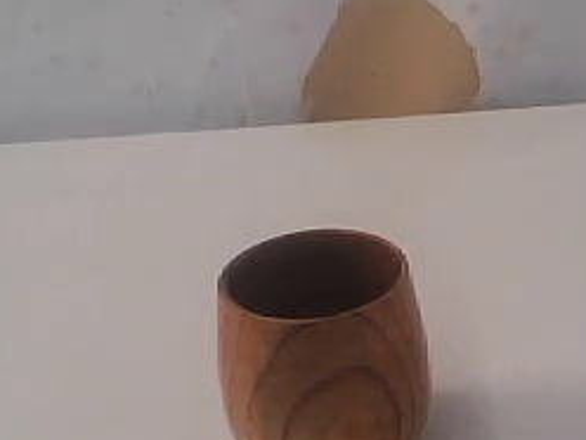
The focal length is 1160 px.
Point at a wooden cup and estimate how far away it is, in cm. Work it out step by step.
Pixel: (320, 360)
Edges: (221, 374), (426, 351)
Size in pixels = sqrt((426 - 221)^2 + (374 - 351)^2) = 206 px
Real size ≈ 6.9 cm
Distance = focal length * real size / size in pixels = 1160 * 6.9 / 206 = 38.9 cm
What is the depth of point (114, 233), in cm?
60.1
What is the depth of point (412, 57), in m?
0.722
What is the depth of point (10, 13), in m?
0.702
